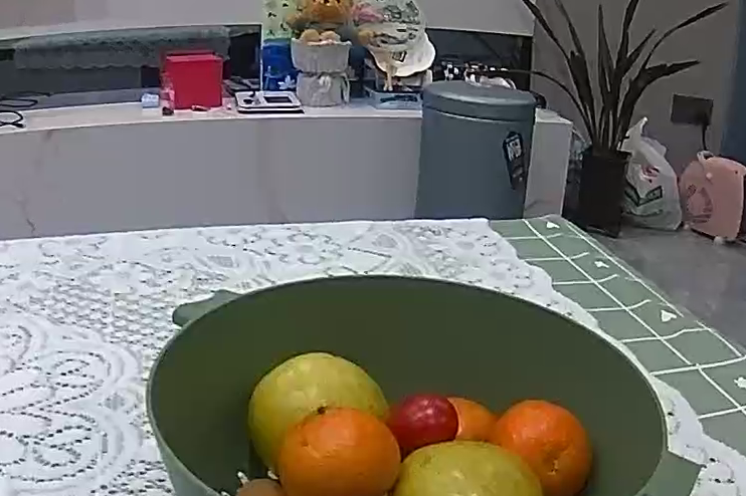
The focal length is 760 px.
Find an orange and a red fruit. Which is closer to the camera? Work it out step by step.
Orange: pixel (342, 454), depth: about 27.1 cm
Red fruit: pixel (420, 423), depth: about 31.1 cm
Compare the depths: 27.1 < 31.1
Closer to the camera: orange
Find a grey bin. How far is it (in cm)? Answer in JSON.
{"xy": [476, 128], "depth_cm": 147.9}
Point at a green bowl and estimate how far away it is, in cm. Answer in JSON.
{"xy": [425, 336], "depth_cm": 36.9}
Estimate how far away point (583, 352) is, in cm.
32.0
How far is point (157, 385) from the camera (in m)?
0.28
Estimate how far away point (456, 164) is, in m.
1.54
